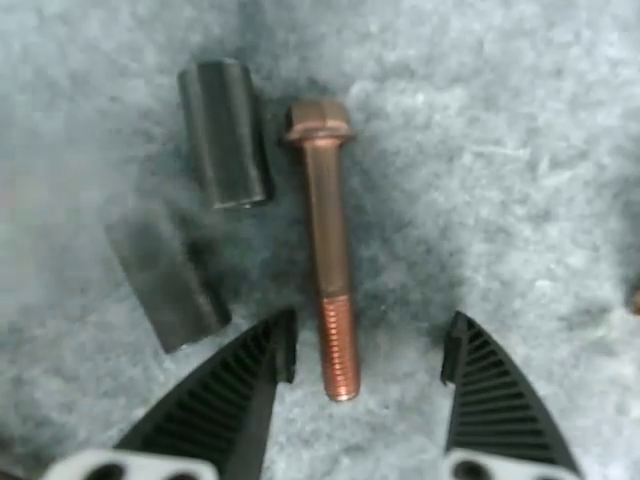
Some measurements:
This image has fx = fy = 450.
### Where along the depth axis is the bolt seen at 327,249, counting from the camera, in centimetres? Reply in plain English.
The distance from the camera to the bolt seen at 327,249 is 11.0 centimetres.

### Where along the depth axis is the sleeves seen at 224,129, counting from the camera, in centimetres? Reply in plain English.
The distance from the camera to the sleeves seen at 224,129 is 10.5 centimetres.

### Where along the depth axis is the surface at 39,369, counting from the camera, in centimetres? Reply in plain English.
The distance from the camera to the surface at 39,369 is 11.6 centimetres.

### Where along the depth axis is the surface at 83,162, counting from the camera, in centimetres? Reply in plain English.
The distance from the camera to the surface at 83,162 is 11.7 centimetres.

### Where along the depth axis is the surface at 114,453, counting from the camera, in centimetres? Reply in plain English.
The distance from the camera to the surface at 114,453 is 7.1 centimetres.

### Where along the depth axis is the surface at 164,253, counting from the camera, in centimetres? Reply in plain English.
The distance from the camera to the surface at 164,253 is 10.5 centimetres.

